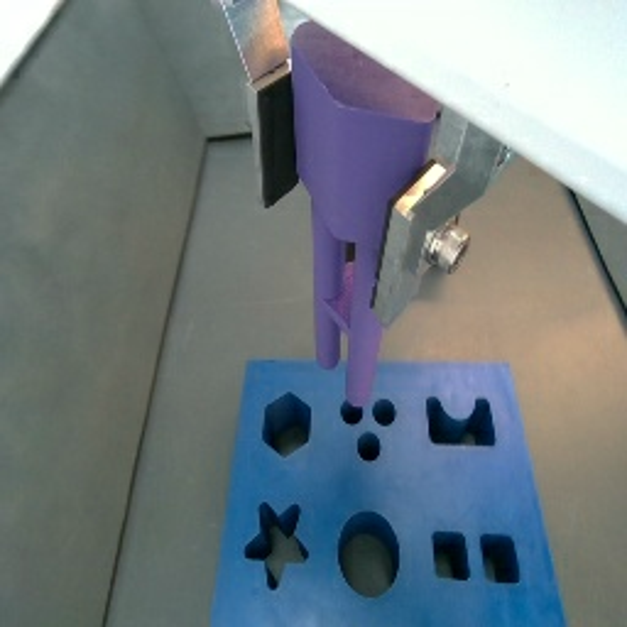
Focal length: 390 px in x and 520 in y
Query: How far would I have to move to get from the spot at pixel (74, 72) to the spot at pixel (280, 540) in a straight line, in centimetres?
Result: 46.3 cm
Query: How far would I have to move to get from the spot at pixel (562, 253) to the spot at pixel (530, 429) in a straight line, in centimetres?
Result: 18.4 cm
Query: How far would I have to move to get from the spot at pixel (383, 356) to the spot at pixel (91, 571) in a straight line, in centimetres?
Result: 29.7 cm
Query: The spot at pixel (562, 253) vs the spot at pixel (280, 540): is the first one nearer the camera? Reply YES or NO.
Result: NO
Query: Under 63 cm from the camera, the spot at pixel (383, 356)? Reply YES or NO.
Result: YES
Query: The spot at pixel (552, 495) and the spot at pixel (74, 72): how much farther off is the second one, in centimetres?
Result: 13.6 cm
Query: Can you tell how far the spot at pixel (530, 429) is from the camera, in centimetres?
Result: 34.8 cm
